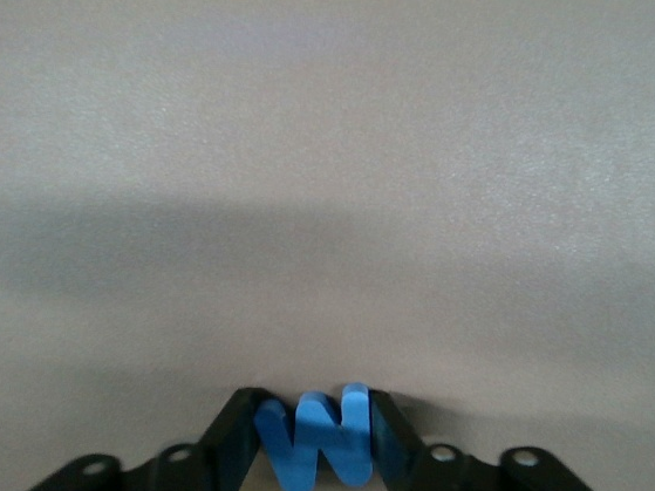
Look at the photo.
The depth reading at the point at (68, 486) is 10 centimeters.
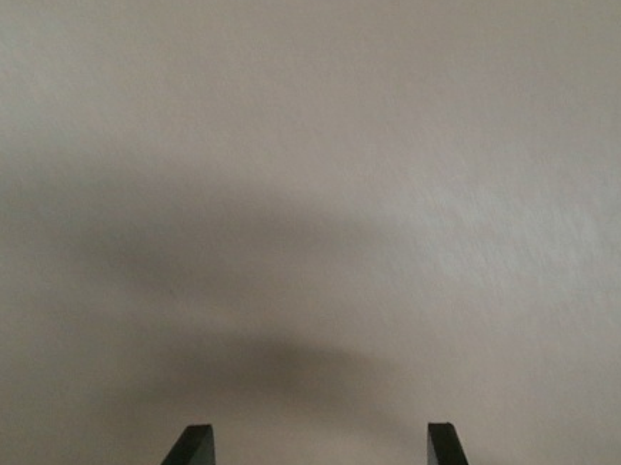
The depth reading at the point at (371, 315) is 24 centimeters.
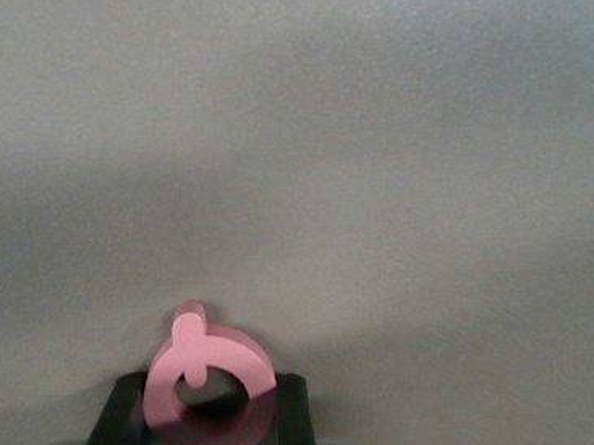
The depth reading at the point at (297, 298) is 16 centimeters.
